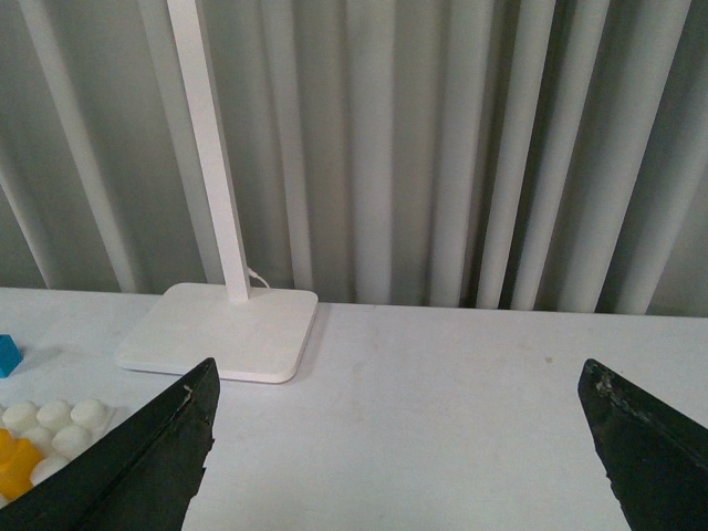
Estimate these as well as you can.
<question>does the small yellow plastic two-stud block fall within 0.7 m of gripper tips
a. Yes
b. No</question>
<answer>a.</answer>
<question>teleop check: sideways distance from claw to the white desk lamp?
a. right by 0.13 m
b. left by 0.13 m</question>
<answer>b.</answer>
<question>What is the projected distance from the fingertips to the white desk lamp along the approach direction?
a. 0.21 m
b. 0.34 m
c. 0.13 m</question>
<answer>b.</answer>
